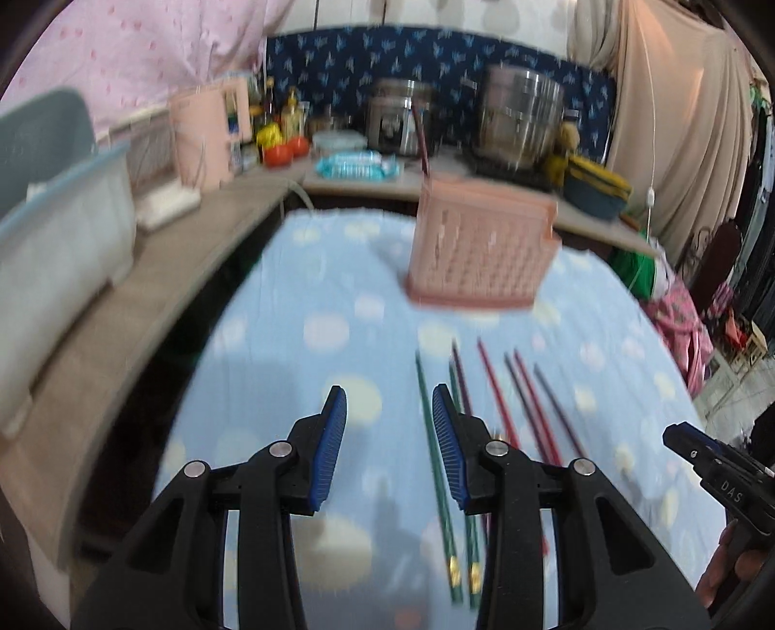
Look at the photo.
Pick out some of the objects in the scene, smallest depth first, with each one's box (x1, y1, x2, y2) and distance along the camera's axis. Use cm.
- green chopstick: [416, 351, 463, 604]; 15.6 cm
- red chopstick: [514, 350, 562, 466]; 22.4 cm
- red chopstick: [477, 338, 520, 449]; 25.3 cm
- pink plastic basket: [406, 107, 561, 308]; 31.0 cm
- stainless steel steamer pot: [464, 65, 564, 169]; 63.5 cm
- red tomato: [264, 144, 293, 168]; 69.5 cm
- silver rice cooker: [366, 79, 438, 157]; 77.0 cm
- red tomato: [287, 136, 310, 158]; 77.1 cm
- cooking oil bottle: [281, 87, 304, 142]; 83.2 cm

